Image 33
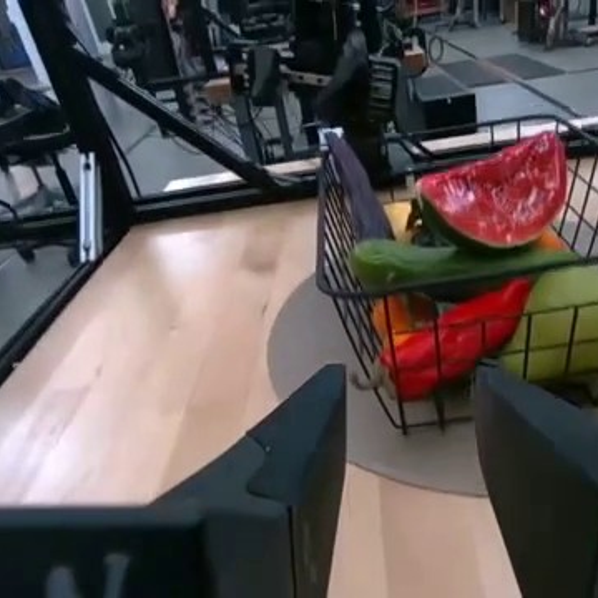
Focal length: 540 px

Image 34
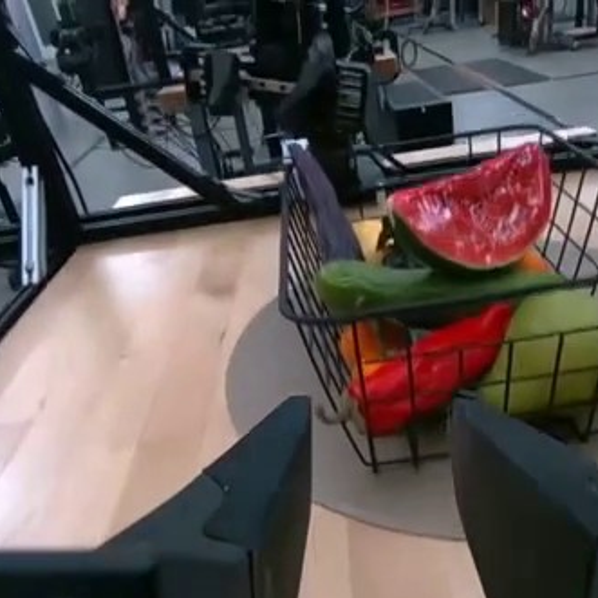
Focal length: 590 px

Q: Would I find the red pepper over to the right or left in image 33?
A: Right.
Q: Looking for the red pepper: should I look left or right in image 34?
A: Right.
